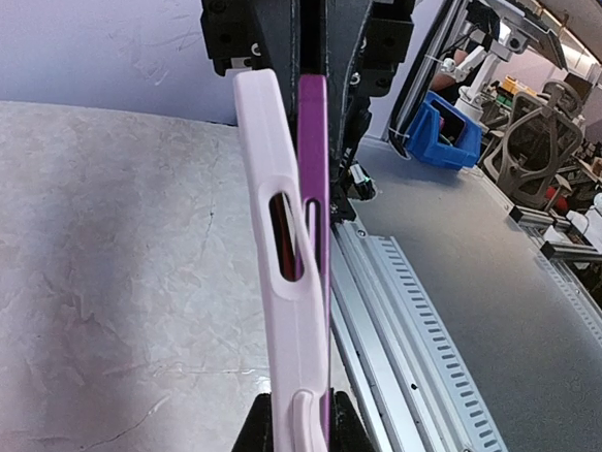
Question: Camera-to-spot at (443, 377) range (cm)? Reply in plain English.
Answer: It's about 30.4 centimeters away.

Question: please estimate depth for the spot at (254, 302)
(in cm) Reply in plain English.
Answer: Depth: 31.2 centimeters.

Question: Tell me how far into the scene the spot at (185, 81) sits, measured from the camera. (in cm) Reply in plain English.
Answer: 58.8 centimeters or so.

Question: How far away does the spot at (391, 434) sit from the point where this was shot (cm)? Reply in plain English.
Answer: I'd estimate 24.5 centimeters.

Question: Out of the spot at (28, 372) and the spot at (594, 83), which is closer in? Reply in plain English.
Answer: That would be the spot at (28, 372).

